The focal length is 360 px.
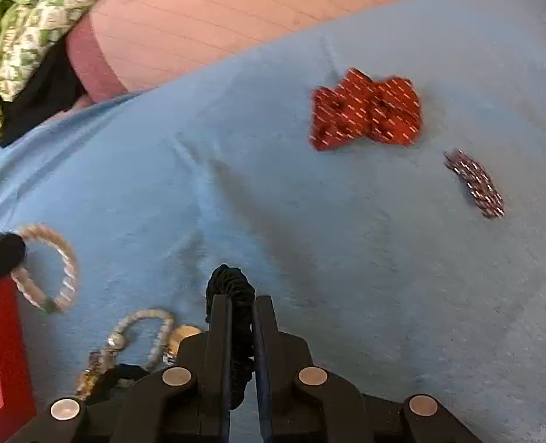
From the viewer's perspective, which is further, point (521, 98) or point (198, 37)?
point (198, 37)

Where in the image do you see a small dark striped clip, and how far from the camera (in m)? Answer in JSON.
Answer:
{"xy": [476, 178], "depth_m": 0.210}

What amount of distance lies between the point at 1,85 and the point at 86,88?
213 millimetres

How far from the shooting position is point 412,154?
0.249 metres

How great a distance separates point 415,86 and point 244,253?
21.5 cm

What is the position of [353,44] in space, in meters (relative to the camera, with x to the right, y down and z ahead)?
(0.098, -0.205, 0.377)

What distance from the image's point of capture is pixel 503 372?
0.465 ft

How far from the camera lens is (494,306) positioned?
0.165 meters

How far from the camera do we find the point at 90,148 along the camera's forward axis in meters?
0.460

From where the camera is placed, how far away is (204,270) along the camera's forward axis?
0.254m

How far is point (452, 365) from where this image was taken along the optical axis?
0.157 metres

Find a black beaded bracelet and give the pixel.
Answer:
[234,283]

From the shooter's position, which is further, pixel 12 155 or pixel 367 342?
pixel 12 155

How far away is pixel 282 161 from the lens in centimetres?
29.4

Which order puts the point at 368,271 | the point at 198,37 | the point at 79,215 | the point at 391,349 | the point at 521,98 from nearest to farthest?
the point at 391,349 → the point at 368,271 → the point at 521,98 → the point at 79,215 → the point at 198,37

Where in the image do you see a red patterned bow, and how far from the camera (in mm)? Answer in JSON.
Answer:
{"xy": [366, 111], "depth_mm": 251}

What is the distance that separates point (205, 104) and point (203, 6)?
0.191 meters

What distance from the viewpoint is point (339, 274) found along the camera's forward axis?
215 mm

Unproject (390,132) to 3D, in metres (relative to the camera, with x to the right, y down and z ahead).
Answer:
(0.087, -0.064, 0.247)

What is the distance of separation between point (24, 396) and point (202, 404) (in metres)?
0.256
